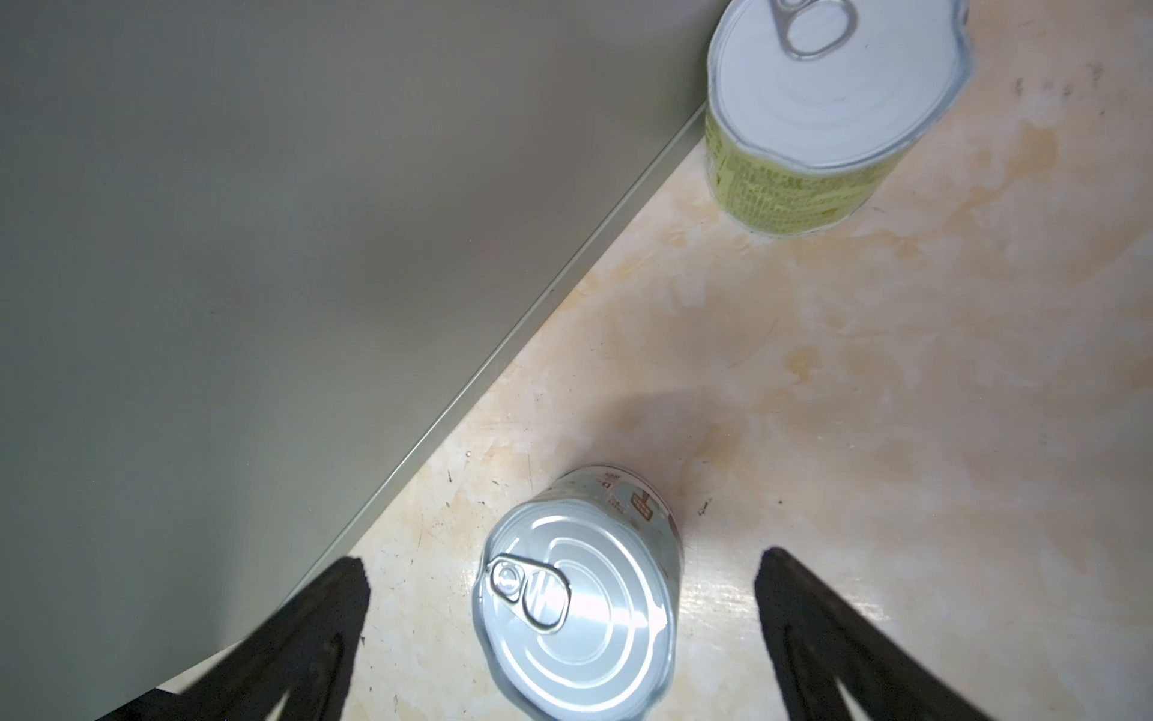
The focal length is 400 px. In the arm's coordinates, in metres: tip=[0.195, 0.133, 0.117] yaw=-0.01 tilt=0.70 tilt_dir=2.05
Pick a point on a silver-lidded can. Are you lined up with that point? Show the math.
Silver-lidded can: at (578, 579)
Going straight down, the gripper lands at: (608, 516)
Gap right in the picture ≈ -0.011 m
Gap up in the picture ≈ -0.020 m
Picture right, in the arm's axes = (cos(yaw), sin(yaw)) = (cos(-0.01), sin(-0.01)) = (1.000, -0.010)
Picture up, in the arm's axes = (-sin(yaw), cos(yaw)) = (0.010, 1.000)
Move = gap right × picture right + gap up × picture up = -0.011 × (1.000, -0.010) + (-0.020) × (0.010, 1.000) = (-0.011, -0.020) m
Goal = tip + move = (0.195, 0.133) + (-0.011, -0.020) = (0.184, 0.113) m
Distance to move = √((-0.011)² + (-0.020)²) = 0.023 m
Lined up (within 0.02 m)? 0.023 ≥ 0.02, so no
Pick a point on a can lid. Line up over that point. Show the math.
Can lid: at (835, 79)
Going straight down, the gripper lands at: (608, 516)
Gap right in the picture ≈ 0.078 m
Gap up in the picture ≈ 0.133 m
Picture right, in the arm's axes = (cos(yaw), sin(yaw)) = (cos(-0.01), sin(-0.01)) = (1.000, -0.010)
Picture up, in the arm's axes = (-sin(yaw), cos(yaw)) = (0.010, 1.000)
Move = gap right × picture right + gap up × picture up = 0.078 × (1.000, -0.010) + 0.133 × (0.010, 1.000) = (0.079, 0.132) m
Goal = tip + move = (0.195, 0.133) + (0.079, 0.132) = (0.274, 0.265) m
Distance to move = √(0.079² + 0.132²) = 0.154 m
Lined up before moving (within 0.02 m)? 0.154 ≥ 0.02, so no
